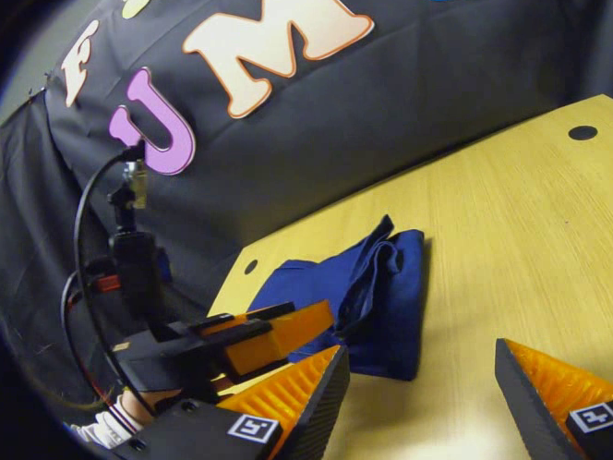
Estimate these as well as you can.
what depth is the point at column 576, row 67 at
No need to be exact. Say it as you would aloud.
three hundred twenty-seven millimetres

Given the point at column 426, row 394 and the point at column 505, row 431, return the one farther from the camera.
the point at column 426, row 394

What distance is the point at column 525, row 15 from the camera at? No need to be exact. Say it as you would aloud.
two hundred ninety-seven millimetres

does the point at column 423, row 348 sit closer to the lens than the point at column 295, row 415 does
no

